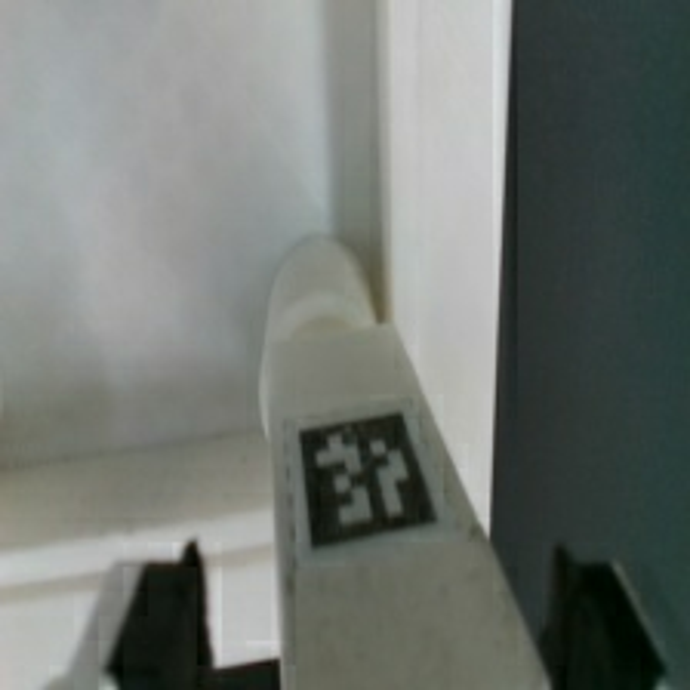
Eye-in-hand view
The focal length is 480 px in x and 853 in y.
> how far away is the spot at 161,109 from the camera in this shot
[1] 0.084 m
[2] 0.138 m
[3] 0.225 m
2
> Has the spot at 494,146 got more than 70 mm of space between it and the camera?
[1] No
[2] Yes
2
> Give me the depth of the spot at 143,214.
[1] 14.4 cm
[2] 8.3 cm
1
